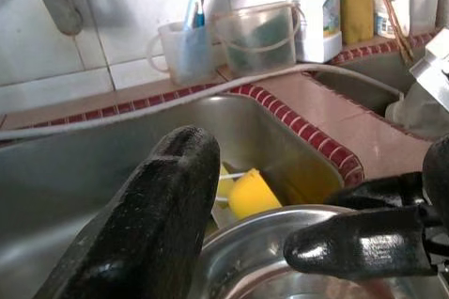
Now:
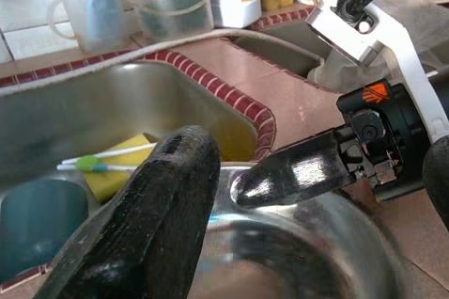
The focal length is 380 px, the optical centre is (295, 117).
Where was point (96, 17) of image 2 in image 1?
[188, 52]
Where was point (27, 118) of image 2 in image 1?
[123, 144]
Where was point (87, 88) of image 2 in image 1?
[176, 119]
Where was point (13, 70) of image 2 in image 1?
[114, 100]
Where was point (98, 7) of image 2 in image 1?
[190, 43]
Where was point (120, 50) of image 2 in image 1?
[207, 83]
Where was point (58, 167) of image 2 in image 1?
hidden
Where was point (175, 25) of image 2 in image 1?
[259, 61]
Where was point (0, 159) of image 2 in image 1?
[98, 181]
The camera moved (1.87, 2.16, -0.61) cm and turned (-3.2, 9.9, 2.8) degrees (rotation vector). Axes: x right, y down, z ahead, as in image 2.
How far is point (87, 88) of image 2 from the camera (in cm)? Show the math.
Match in image 1: (176, 119)
Lens distortion: small
Without the rotation = (176, 119) rotated by (3.2, -9.9, -2.8) degrees = (99, 105)
Parallax in y = 105 - 88 = 17 px
Pixels from centre = 105 - 117 = -12 px
Depth = (focal length · move down - pixels from centre · move ahead) / parallax = (380 · 2.16 - (-12) · (-0.61)) / 17 = (820.8 - 7.32) / 17 = 813.48 / 17 = 47.9 cm
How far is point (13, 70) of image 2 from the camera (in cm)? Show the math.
Match in image 1: (114, 100)
Lens distortion: small
Without the rotation = (114, 100) rotated by (3.2, -9.9, -2.8) degrees = (23, 87)
Parallax in y = 87 - 70 = 17 px
Pixels from centre = 87 - 117 = -30 px
Depth = (focal length · move down - pixels from centre · move ahead) / parallax = (380 · 2.16 - (-30) · (-0.61)) / 17 = (820.8 - 18.3) / 17 = 802.5 / 17 = 47.2 cm
